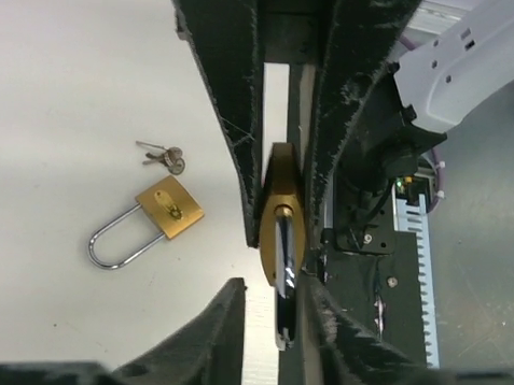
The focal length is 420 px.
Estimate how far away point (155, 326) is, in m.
0.40
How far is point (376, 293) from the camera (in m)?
0.45
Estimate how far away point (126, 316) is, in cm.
39.2
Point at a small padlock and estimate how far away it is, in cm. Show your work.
Location: (168, 205)
Edge pixels: (91, 259), (188, 194)
Size in pixels = √((188 − 91)² + (259 − 194)²) = 117 px
Actual size ≈ 11.2 cm
Distance = focal length × actual size / size in pixels = 420 × 11.2 / 117 = 40.2 cm
